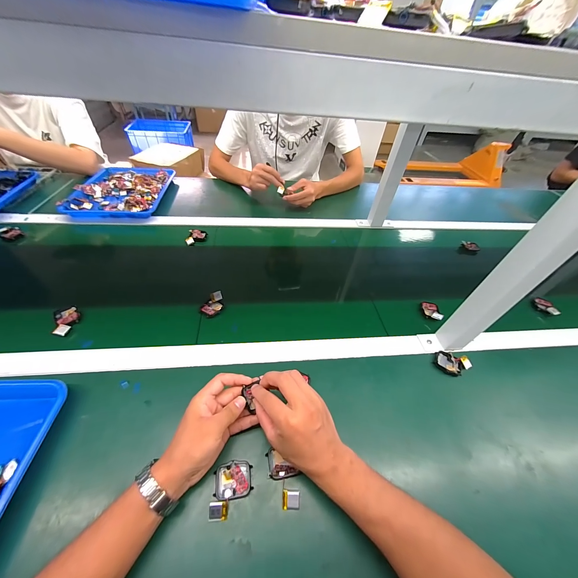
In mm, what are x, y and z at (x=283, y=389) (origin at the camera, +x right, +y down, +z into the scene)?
(-6, 122, 296)

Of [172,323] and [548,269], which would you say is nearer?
[548,269]

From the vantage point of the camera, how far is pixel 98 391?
376 mm

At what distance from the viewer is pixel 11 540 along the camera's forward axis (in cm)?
26.5

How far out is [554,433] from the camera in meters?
0.384

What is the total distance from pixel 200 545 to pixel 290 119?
1.021 m

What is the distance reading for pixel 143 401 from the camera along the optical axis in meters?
0.374

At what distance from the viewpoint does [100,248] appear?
1159 millimetres

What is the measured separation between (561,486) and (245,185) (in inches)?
37.52

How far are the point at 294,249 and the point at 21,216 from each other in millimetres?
868

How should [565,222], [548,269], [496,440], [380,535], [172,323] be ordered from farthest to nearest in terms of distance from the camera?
[172,323] > [496,440] > [548,269] > [565,222] > [380,535]

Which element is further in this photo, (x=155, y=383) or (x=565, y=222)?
(x=155, y=383)

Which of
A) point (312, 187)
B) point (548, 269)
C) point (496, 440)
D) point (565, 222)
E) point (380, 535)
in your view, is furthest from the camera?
point (312, 187)

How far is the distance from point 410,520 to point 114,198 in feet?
3.186

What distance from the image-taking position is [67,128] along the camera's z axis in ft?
2.658

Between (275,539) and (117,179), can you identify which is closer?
(275,539)

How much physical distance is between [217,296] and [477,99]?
0.469 meters

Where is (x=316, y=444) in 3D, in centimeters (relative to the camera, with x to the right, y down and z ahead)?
(3.1, 17.6, 27.9)

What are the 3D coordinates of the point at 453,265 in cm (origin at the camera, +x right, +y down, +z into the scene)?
(50.9, -7.3, 76.0)

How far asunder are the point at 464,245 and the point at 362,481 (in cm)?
71.3

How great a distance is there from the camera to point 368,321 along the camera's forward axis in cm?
54.2

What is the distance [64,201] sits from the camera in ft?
2.163

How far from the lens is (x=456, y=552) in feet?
0.785
